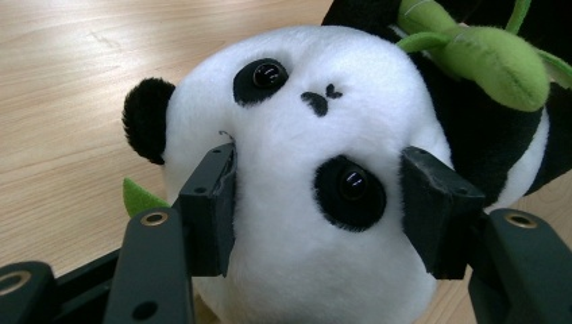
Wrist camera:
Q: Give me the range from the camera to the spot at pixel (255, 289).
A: Estimated at 82 millimeters.
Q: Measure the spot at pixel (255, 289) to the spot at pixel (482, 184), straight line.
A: Looks like 83 millimeters.
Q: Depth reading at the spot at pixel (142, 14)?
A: About 276 millimeters from the camera.
